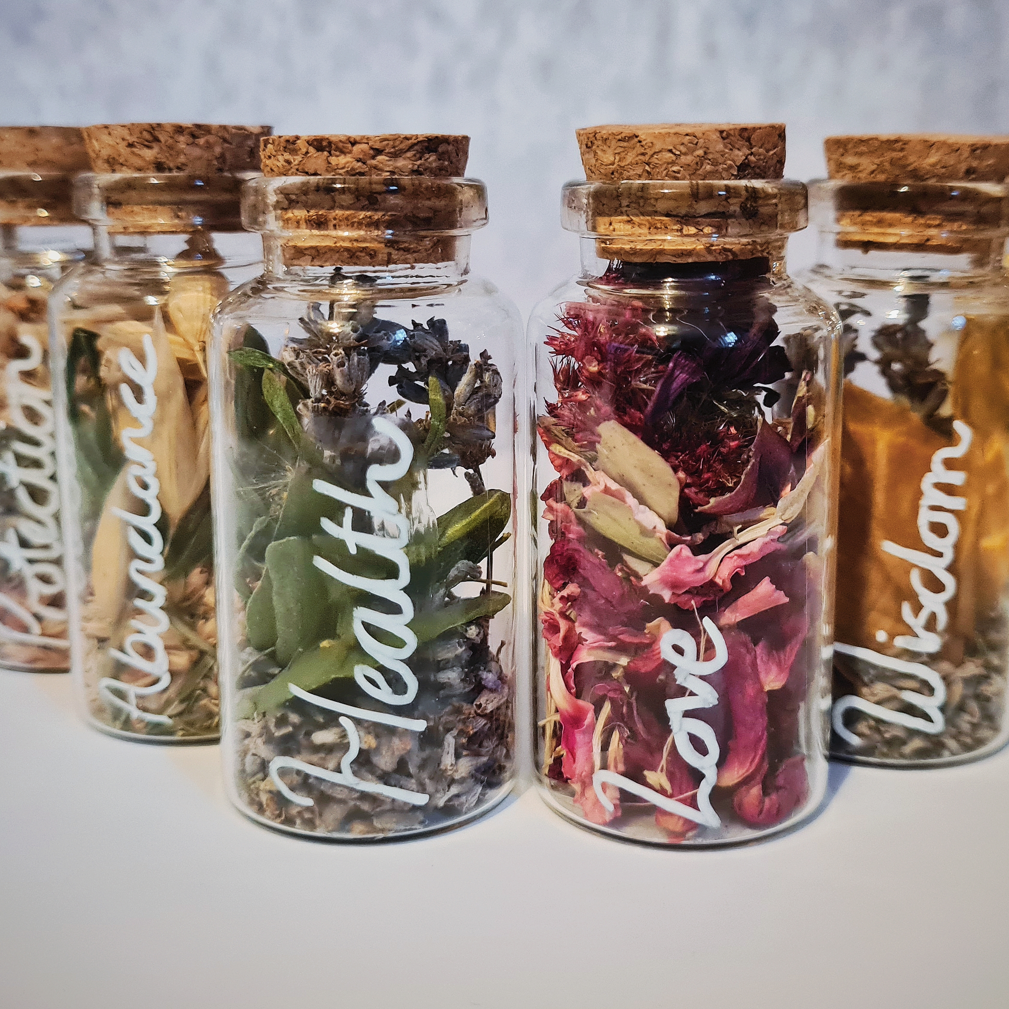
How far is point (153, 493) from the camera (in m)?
0.12
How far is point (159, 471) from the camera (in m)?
0.12
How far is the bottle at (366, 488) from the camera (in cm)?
12.0
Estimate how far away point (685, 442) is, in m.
0.10
